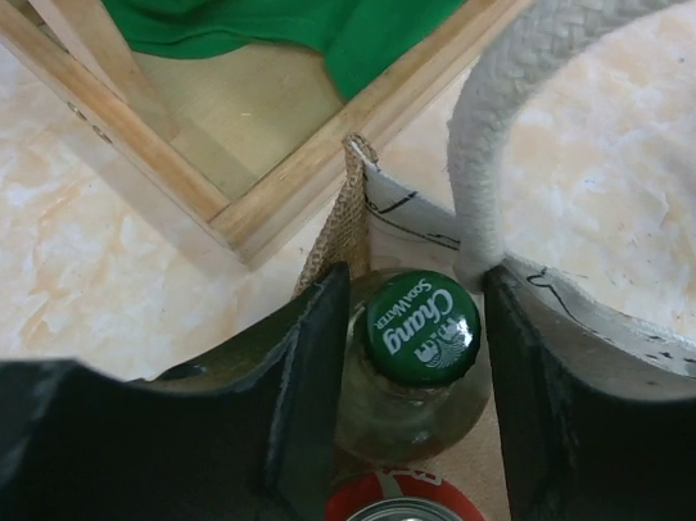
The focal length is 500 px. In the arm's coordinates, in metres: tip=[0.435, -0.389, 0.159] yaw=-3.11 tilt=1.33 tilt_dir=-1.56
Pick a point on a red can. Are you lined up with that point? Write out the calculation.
Red can: pixel (417, 494)
Where the gripper would land if lowered vertically: (403, 360)
Error right in the picture ≈ 0.001 m
Error up in the picture ≈ -0.059 m
Picture right, in the arm's axes = (cos(yaw), sin(yaw)) = (cos(-3.11), sin(-3.11)) = (-1.000, -0.032)
Picture up, in the arm's axes = (-sin(yaw), cos(yaw)) = (0.032, -1.000)
Move = error right × picture right + error up × picture up = 0.001 × (-1.000, -0.032) + (-0.059) × (0.032, -1.000) = (-0.003, 0.059) m
Goal = tip + move = (0.435, -0.389) + (-0.003, 0.059) = (0.432, -0.330) m
Distance to move = √((-0.003)² + 0.059²) = 0.059 m
Lined up (within 0.02 m)? 0.059 ≥ 0.02, so no
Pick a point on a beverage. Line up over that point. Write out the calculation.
Beverage: pixel (415, 393)
Where the gripper would land if lowered vertically: (403, 360)
Error right in the picture ≈ -0.002 m
Error up in the picture ≈ -0.035 m
Picture right, in the arm's axes = (cos(yaw), sin(yaw)) = (cos(-3.11), sin(-3.11)) = (-1.000, -0.032)
Picture up, in the arm's axes = (-sin(yaw), cos(yaw)) = (0.032, -1.000)
Move = error right × picture right + error up × picture up = -0.002 × (-1.000, -0.032) + (-0.035) × (0.032, -1.000) = (0.001, 0.035) m
Goal = tip + move = (0.435, -0.389) + (0.001, 0.035) = (0.436, -0.354) m
Distance to move = √(0.001² + 0.035²) = 0.035 m
Lined up to begin with (within 0.02 m)? 0.035 ≥ 0.02, so no
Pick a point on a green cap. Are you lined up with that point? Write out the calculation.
Green cap: pixel (421, 316)
Where the gripper would land if lowered vertically: (403, 360)
Error right in the picture ≈ -0.002 m
Error up in the picture ≈ -0.020 m (measured parallel to the ground, though from here the point appears above the landing spot)
Picture right, in the arm's axes = (cos(yaw), sin(yaw)) = (cos(-3.11), sin(-3.11)) = (-1.000, -0.032)
Picture up, in the arm's axes = (-sin(yaw), cos(yaw)) = (0.032, -1.000)
Move = error right × picture right + error up × picture up = -0.002 × (-1.000, -0.032) + (-0.020) × (0.032, -1.000) = (0.001, 0.020) m
Goal = tip + move = (0.435, -0.389) + (0.001, 0.020) = (0.436, -0.369) m
Distance to move = √(0.001² + 0.020²) = 0.02002 m
Lined up (within 0.02 m)? 0.02002 ≥ 0.02, so no
